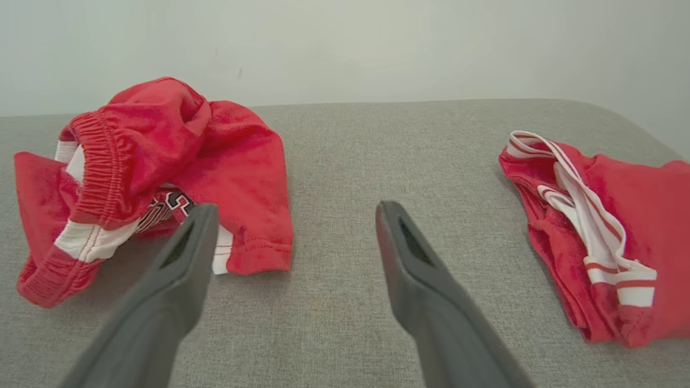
### The garment at (x=155, y=157) is less than 10 cm from camera, true?
No

### Tell me if the spot at (x=265, y=248) is beyond 11 cm from the camera.
Yes

### How far is the spot at (x=175, y=202) from where the picture was taken? A rough figure will do. Tell me briefly.
About 23 cm from the camera.

